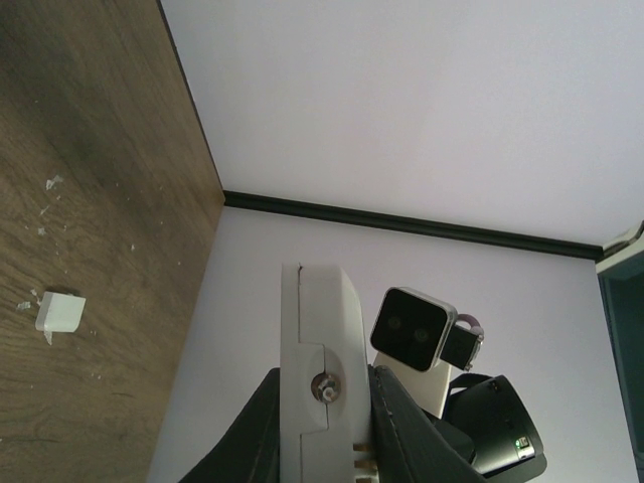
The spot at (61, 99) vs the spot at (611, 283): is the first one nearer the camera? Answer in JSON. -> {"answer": true}
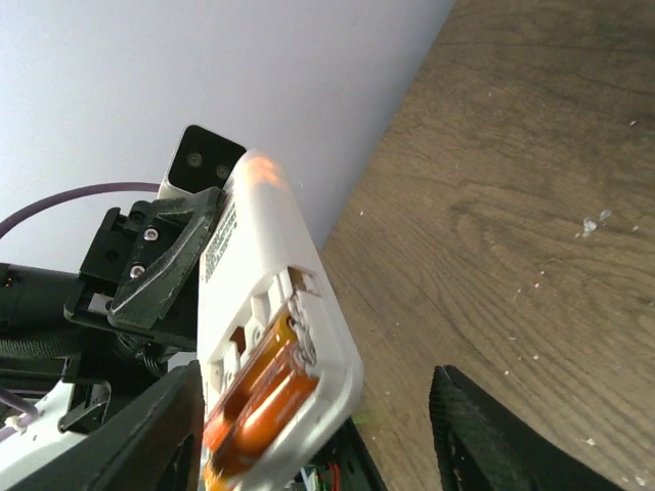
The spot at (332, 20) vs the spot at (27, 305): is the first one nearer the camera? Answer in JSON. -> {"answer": false}
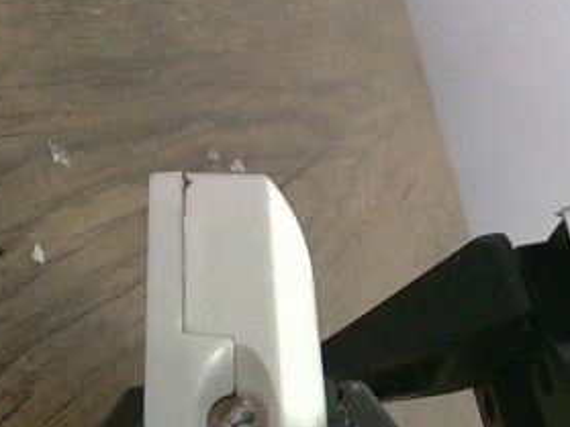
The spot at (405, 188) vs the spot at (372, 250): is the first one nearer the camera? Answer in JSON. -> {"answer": false}
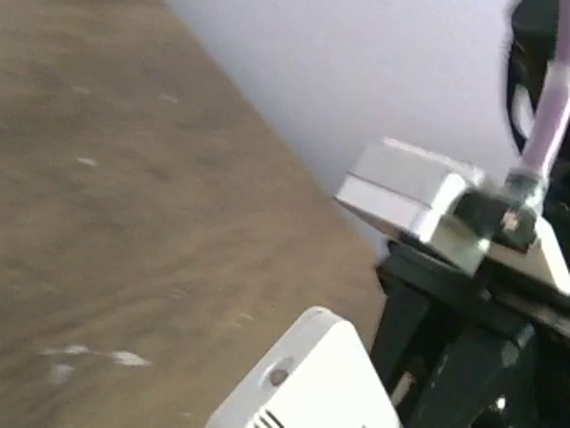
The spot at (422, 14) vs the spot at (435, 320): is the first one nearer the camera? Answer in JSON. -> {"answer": false}
